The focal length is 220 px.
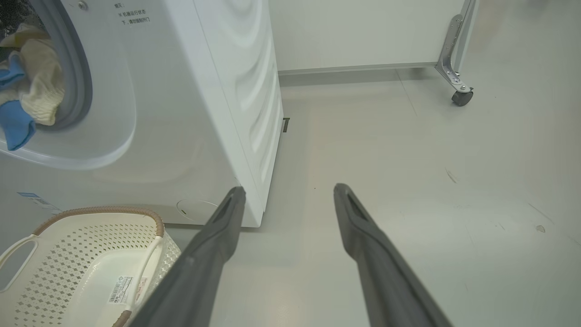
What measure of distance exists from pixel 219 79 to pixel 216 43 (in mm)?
44

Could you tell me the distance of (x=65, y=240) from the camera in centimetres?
43.8

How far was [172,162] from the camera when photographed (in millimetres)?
341

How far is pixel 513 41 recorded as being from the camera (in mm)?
1018

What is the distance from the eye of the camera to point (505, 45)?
0.997m

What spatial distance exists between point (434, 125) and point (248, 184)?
0.617 metres

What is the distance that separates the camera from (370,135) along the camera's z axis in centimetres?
68.3

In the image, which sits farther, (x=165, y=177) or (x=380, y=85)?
(x=380, y=85)

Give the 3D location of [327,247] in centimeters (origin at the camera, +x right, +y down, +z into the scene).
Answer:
(7.8, 17.7, 46.0)

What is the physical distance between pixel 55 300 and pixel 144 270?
27.3 cm

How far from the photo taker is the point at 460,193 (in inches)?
20.30

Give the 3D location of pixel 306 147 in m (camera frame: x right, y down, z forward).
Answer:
(0.048, -0.041, 0.670)

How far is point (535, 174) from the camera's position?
0.525 m

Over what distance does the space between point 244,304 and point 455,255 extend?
1.360 ft

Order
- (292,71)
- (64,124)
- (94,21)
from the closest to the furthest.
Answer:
1. (94,21)
2. (64,124)
3. (292,71)

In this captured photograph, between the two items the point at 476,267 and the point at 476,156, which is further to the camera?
the point at 476,156

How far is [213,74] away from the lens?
0.272 m

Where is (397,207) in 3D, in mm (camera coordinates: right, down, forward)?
(246, 105, 508)

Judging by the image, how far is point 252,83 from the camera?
421 mm

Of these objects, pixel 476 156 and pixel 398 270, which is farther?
pixel 476 156

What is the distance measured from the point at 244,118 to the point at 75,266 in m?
0.494

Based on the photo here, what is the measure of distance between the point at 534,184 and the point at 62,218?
41.09 inches

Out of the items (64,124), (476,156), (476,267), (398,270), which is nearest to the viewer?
(398,270)
